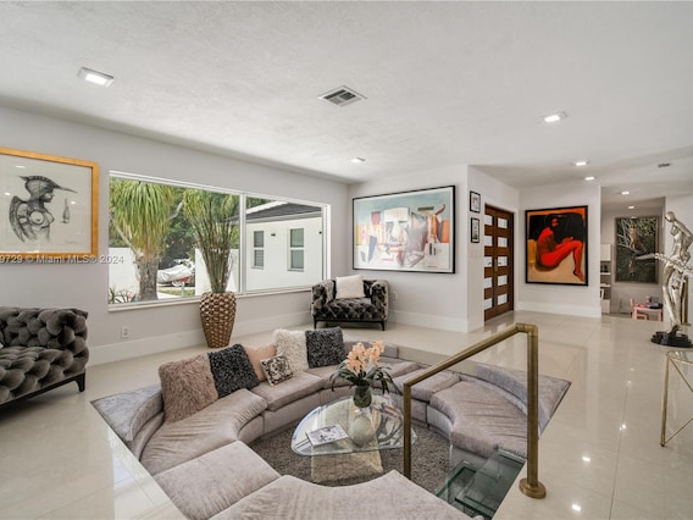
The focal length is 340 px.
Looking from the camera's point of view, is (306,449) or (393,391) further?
(393,391)

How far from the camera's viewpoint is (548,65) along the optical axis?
2.41 metres

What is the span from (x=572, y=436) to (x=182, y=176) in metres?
4.80

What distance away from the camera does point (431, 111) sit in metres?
3.26

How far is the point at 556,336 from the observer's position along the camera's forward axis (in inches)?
190

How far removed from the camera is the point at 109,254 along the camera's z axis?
157 inches

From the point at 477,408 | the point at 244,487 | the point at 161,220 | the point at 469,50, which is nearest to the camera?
the point at 244,487

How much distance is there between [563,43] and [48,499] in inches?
153

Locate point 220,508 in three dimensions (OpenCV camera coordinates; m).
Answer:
(-0.61, 1.21, 1.69)

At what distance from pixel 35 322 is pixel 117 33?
91.9 inches

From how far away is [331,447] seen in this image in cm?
229

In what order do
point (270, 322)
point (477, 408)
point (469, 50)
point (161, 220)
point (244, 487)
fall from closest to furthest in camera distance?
point (244, 487) < point (469, 50) < point (477, 408) < point (161, 220) < point (270, 322)

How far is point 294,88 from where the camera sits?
2836 mm

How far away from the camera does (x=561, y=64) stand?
2.38 metres

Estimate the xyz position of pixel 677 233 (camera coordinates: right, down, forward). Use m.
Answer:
(4.23, -0.34, 4.24)

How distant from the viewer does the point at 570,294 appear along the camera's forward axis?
648 centimetres

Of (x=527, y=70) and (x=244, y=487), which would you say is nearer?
(x=244, y=487)

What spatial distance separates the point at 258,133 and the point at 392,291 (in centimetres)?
338

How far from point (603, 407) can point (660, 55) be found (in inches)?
100

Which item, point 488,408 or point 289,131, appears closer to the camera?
point 488,408

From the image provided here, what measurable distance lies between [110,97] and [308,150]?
2.15 meters

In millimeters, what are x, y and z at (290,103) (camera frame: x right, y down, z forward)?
(-495, -1416, 3116)

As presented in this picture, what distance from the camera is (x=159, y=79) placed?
2.75 m
